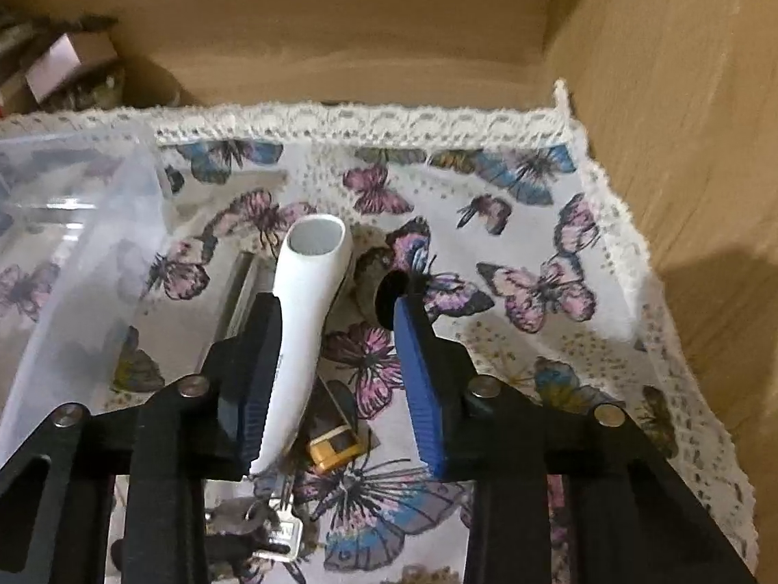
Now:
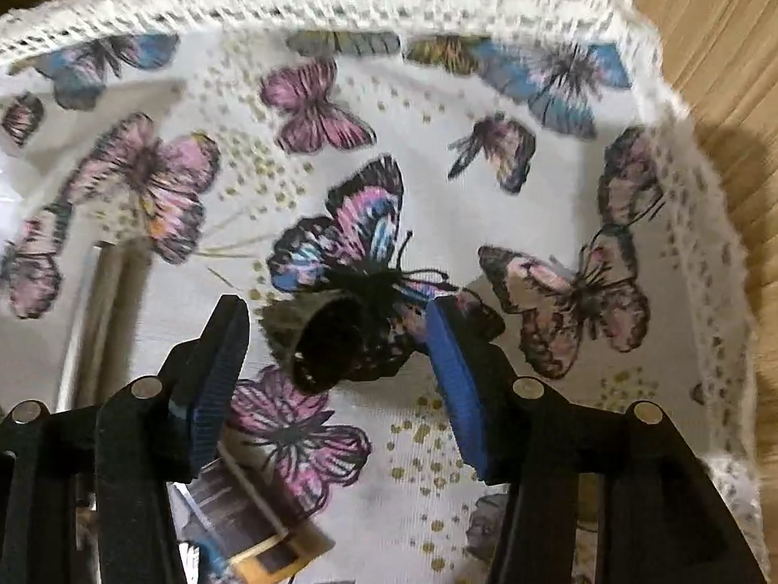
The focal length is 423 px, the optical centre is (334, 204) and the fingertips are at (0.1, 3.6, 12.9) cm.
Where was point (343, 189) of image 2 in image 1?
[395, 234]
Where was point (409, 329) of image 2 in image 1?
[437, 304]
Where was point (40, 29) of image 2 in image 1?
[176, 126]
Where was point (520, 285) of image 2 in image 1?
[503, 283]
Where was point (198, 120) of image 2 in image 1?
[302, 195]
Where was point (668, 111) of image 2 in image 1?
[594, 177]
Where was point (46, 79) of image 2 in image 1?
[186, 160]
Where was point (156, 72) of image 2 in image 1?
[267, 166]
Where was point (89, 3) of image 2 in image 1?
[218, 113]
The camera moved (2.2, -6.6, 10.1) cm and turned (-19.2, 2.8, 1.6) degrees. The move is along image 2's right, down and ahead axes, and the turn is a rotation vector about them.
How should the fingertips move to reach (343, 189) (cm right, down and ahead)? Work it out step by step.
Match in image 1: (395, 234)
Lens distortion: small
With the camera's turn undone = (395, 234) rotated by (19.2, -2.8, -1.6) degrees = (374, 88)
Disparity in y = 88 − 189 = -101 px
Pixels from centre = 88 − 204 = -116 px
Depth = (focal length × move down − pixels from centre × move ahead) / disparity = (423 × (-6.6) − (-116) × 10.1) / (-101) = (-2791.8 − (-1171.6)) / (-101) = -1620.2 / (-101) = 16.0 cm
Right of the camera = (x − centre x) × depth / focal length = (343 − 334) × 16.0 / 423 = 0.3 cm
Down from the camera = (y − centre y) × depth / focal length = (189 − 204) × 16.0 / 423 = -0.6 cm
From the fingertips = (right, down, depth) − fingertips = (0.3, -0.6, 16.0) − (0.1, 3.6, 12.9) = (0.2, -4.2, 3.1) cm
Is that point where the fingertips would close? no
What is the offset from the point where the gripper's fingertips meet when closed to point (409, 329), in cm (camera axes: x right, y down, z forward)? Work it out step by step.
Match in image 1: (437, 304)
Lens distortion: small
With the camera's turn undone = (437, 304) rotated by (19.2, -2.8, -1.6) degrees = (414, 157)
Disparity in y = 157 − 329 = -172 px
Pixels from centre = 157 − 204 = -47 px
Depth = (focal length × move down − pixels from centre × move ahead) / disparity = (423 × (-6.6) − (-47) × 10.1) / (-172) = (-2791.8 − (-474.7)) / (-172) = -2317.1 / (-172) = 13.5 cm
Right of the camera ≈ 2.5 cm
Down from the camera ≈ 4.2 cm
From the fingertips = (right, down, depth) − fingertips = (2.5, 4.2, 13.5) − (0.1, 3.6, 12.9) = (2.4, 0.6, 0.6) cm
Is that point where the fingertips would close? maybe
